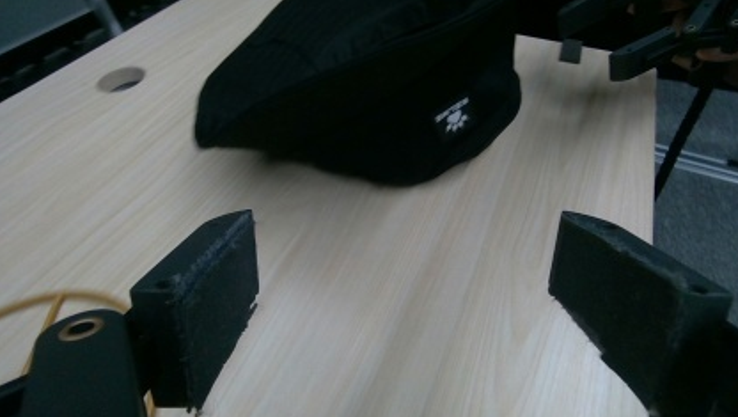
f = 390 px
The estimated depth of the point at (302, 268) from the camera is 10 in.
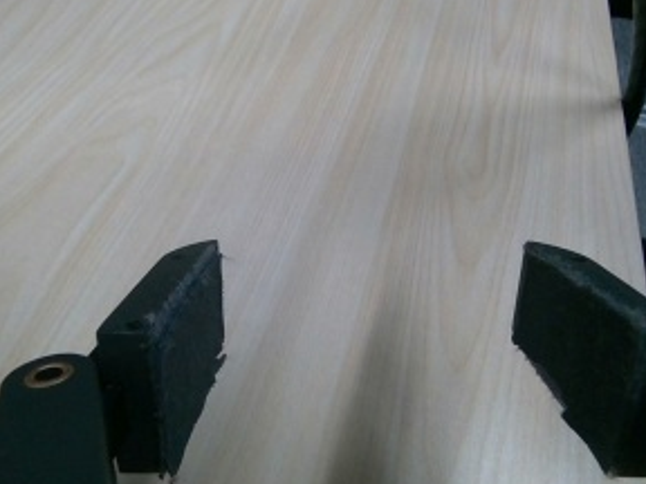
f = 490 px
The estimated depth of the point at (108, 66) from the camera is 11 in.
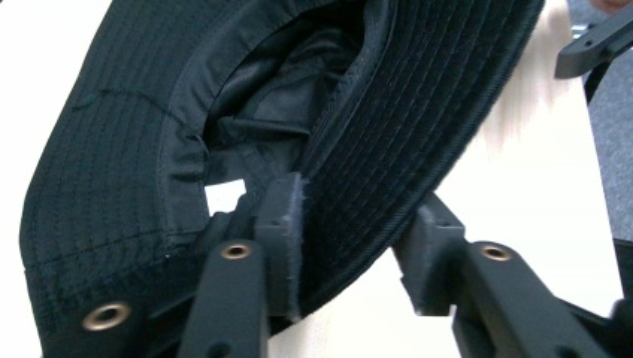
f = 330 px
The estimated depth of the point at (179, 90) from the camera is 9 in.
